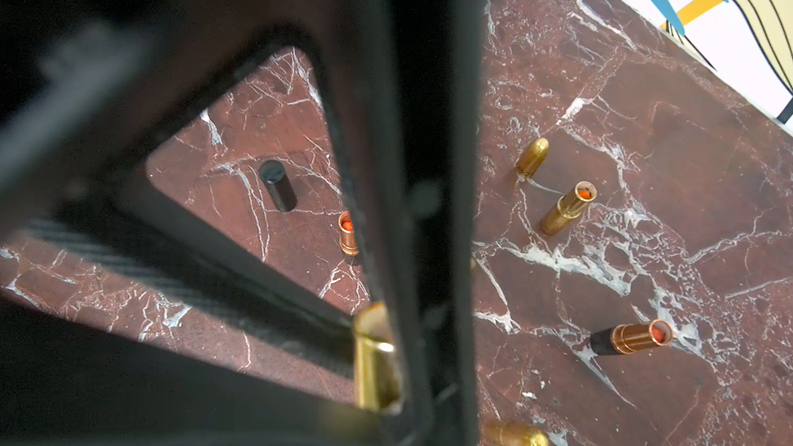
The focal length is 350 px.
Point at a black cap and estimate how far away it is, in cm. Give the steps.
Pixel: (271, 172)
Edges: (266, 161), (291, 210)
Size in pixels = √((291 − 266)² + (210 − 161)²) = 55 px
Actual size ≈ 4.5 cm
Distance = focal length × actual size ÷ size in pixels = 350 × 4.5 ÷ 55 = 28.6 cm
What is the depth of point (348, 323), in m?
0.074
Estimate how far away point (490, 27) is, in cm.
39.4
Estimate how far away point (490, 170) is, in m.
0.338
